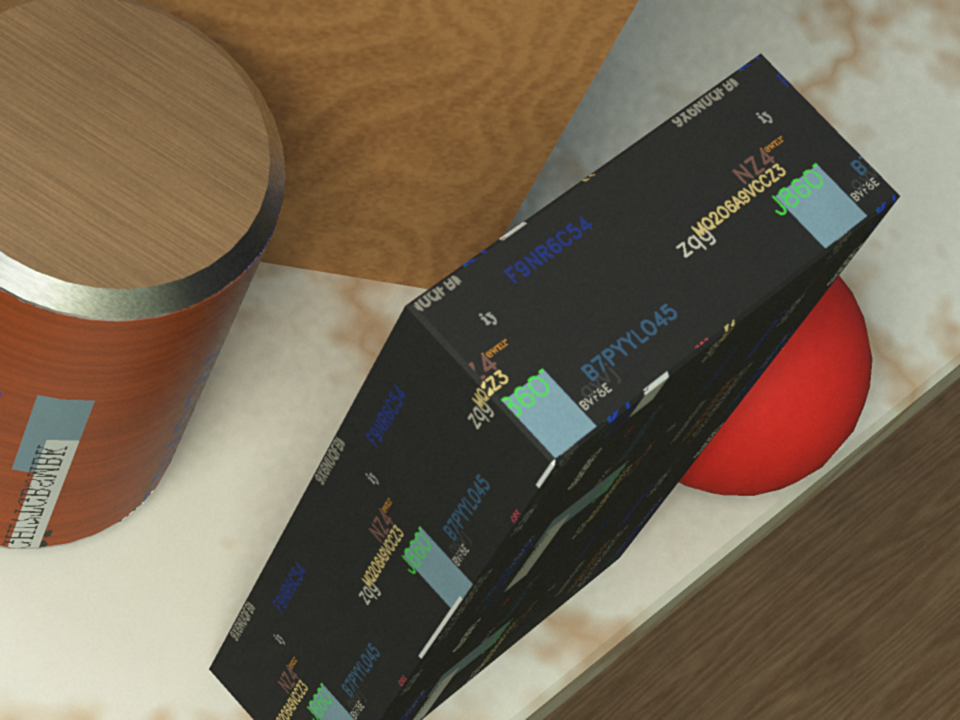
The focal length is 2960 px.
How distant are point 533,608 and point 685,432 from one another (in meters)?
0.067

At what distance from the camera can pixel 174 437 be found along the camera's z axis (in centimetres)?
62.7

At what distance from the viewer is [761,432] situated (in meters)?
0.657

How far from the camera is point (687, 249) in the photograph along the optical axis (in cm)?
52.8

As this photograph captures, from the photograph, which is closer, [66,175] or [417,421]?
[417,421]

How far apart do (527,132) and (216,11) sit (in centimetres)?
7.7

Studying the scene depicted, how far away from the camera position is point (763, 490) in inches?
26.56

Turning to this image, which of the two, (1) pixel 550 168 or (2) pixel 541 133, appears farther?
(1) pixel 550 168

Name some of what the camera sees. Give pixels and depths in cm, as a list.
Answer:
- box (549, 405): 50.3 cm

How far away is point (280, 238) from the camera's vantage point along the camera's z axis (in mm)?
684

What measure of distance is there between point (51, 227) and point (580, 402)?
0.369ft

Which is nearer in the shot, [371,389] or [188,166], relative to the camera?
[371,389]

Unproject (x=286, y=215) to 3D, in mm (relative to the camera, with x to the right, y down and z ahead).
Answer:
(-44, -33, 676)

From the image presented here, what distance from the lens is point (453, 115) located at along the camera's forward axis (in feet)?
2.101

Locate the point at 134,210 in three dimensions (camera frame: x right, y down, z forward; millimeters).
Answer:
(-65, -28, 559)

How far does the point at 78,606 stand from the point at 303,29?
0.134 m

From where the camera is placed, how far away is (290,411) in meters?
0.676

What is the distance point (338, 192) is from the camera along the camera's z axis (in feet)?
2.189
